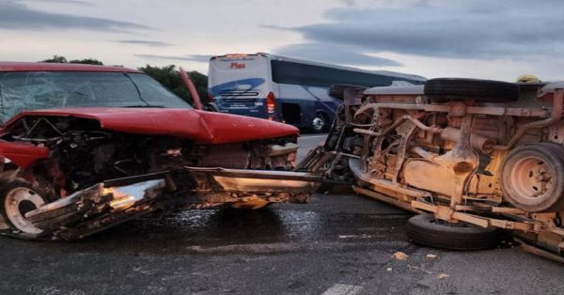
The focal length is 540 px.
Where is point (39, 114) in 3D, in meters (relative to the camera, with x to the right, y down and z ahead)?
(-1.94, -0.27, 4.30)

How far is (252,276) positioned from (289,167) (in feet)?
6.42

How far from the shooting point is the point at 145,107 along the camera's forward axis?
5.23m

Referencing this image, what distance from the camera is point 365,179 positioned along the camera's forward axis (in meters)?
5.84

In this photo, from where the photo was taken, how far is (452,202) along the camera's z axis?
452 cm

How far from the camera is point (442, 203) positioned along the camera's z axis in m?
4.79

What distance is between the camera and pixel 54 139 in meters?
4.21

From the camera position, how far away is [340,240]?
4.84 m

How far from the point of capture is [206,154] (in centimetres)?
486

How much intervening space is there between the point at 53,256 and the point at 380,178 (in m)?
3.29

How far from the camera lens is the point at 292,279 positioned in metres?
3.75

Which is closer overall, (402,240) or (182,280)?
(182,280)

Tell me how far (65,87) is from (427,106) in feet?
11.5

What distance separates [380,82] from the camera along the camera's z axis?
26281 mm

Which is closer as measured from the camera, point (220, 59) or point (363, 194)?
point (363, 194)

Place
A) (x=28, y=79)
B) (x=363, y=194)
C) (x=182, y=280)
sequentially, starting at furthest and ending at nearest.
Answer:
(x=363, y=194) → (x=28, y=79) → (x=182, y=280)

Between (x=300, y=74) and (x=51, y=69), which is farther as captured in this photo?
(x=300, y=74)

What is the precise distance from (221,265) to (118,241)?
1110mm

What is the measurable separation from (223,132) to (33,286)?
182 centimetres

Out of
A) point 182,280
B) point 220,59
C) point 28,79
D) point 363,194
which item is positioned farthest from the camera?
point 220,59

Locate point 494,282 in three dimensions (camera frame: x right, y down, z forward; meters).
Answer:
(1.48, 0.94, 3.74)

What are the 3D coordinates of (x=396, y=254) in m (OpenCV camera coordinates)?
(0.93, 0.87, 4.38)

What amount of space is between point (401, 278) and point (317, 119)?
1769 centimetres
